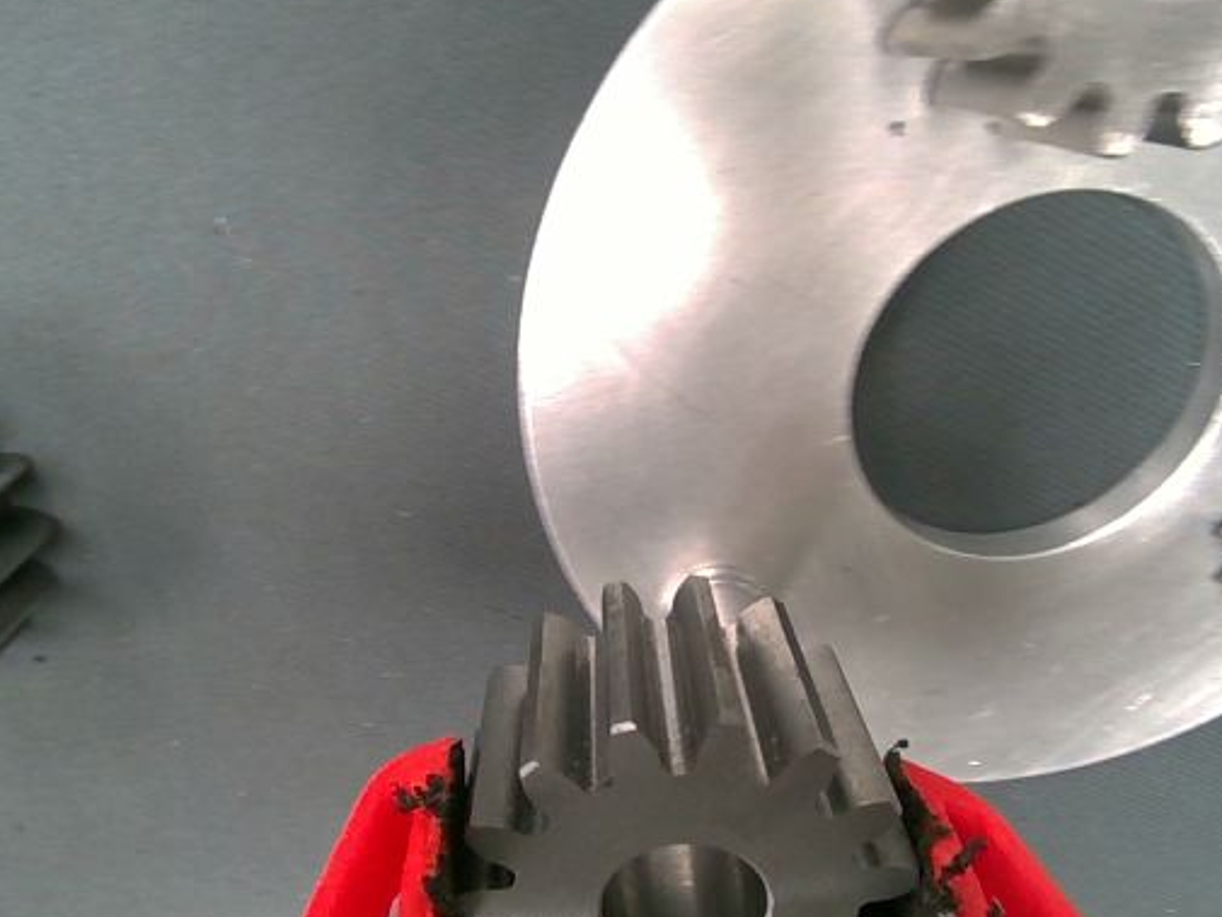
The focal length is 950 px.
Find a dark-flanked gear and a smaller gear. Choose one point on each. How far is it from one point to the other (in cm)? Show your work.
Dark-flanked gear: pixel (688, 835), depth ~ 8.0 cm
Smaller gear: pixel (1111, 49), depth ~ 8.3 cm
Difference across the image ~ 7.8 cm
Depth difference = 8.3 - 8.0 = 0.3 cm
Total distance = sqrt(difference across the image**2 + depth difference**2) = sqrt(7.8**2 + 0.3**2) = 7.8 cm
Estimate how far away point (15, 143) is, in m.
0.118
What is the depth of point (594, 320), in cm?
12.3
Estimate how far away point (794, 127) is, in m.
0.111
